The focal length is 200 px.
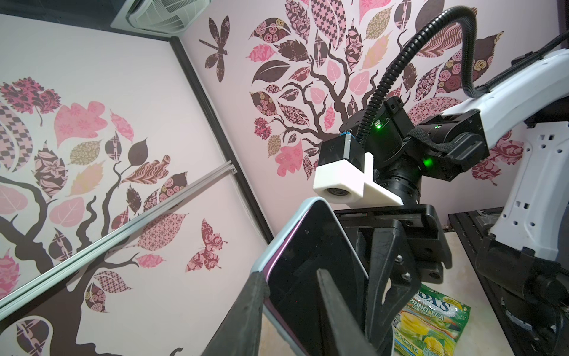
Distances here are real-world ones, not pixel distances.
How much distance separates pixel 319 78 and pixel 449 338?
669 mm

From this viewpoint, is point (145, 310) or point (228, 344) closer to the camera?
point (228, 344)

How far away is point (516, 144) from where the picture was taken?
52.7cm

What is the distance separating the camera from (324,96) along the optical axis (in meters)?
0.675

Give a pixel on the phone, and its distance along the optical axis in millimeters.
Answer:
(310,278), 122 millimeters

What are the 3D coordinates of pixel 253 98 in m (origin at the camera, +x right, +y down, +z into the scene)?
(-0.134, -0.264, 0.786)

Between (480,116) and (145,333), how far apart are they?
830 mm

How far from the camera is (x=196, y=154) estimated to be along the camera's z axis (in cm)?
79.4

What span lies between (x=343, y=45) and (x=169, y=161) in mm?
674

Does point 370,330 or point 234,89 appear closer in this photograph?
point 370,330

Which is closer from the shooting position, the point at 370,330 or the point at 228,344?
the point at 228,344

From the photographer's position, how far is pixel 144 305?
55.0cm

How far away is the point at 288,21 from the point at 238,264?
2.846 feet

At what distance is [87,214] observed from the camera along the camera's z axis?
492 millimetres

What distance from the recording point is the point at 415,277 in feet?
0.585

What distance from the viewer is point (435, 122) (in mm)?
262

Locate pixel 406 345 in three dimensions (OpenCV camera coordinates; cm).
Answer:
(22.7, 31.5, 38.0)

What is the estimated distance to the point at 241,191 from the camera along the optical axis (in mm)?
957
